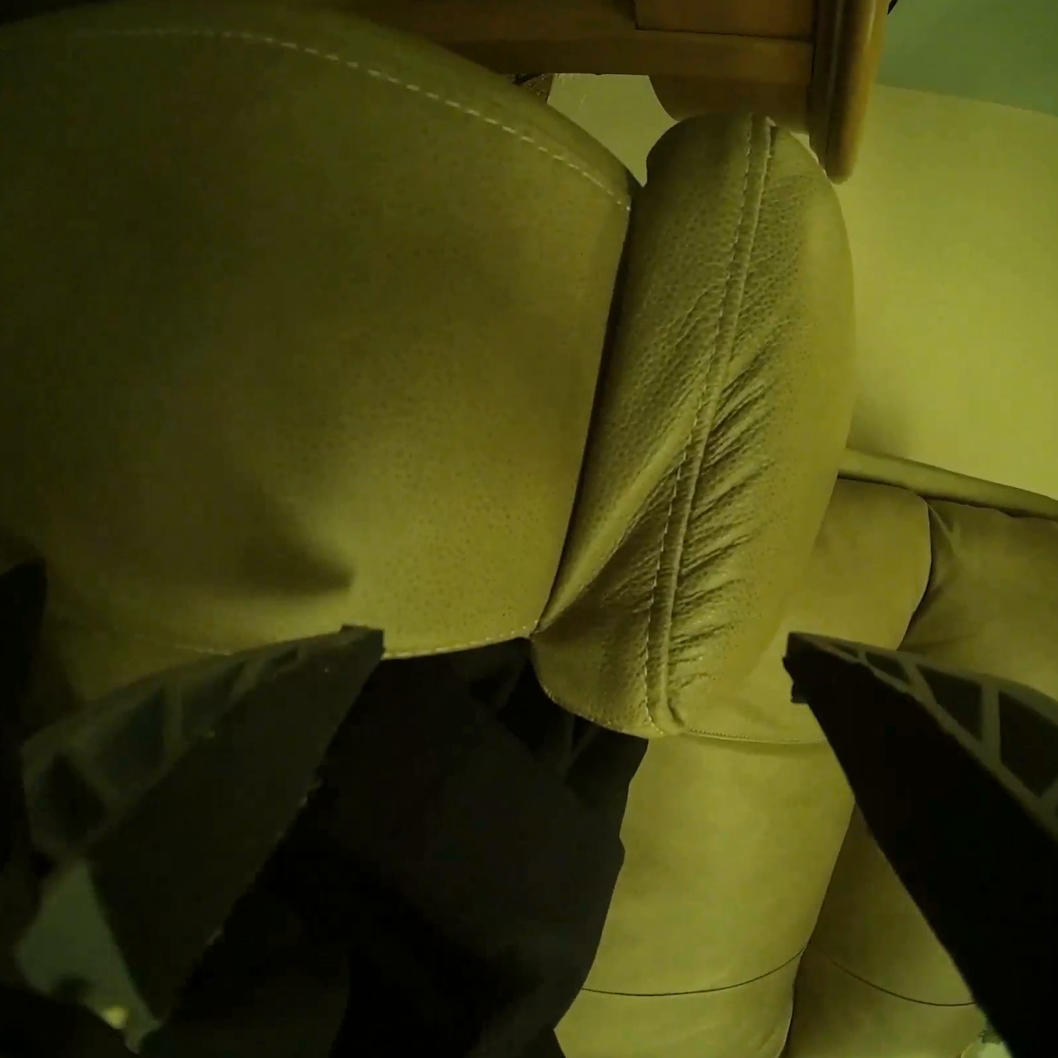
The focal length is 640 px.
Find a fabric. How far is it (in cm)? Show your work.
Position in the image: (727, 380)
Opposite edges: (645, 735), (783, 132)
Size in the image = sqrt((783 - 645)^2 + (735 - 132)^2) = 619 px
Real size ≈ 17.0 cm
Distance from the camera = focal length * real size / size in the image = 640 * 17.0 / 619 = 17.6 cm
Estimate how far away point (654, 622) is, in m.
0.169
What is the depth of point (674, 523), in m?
0.168
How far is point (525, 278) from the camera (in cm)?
14.1
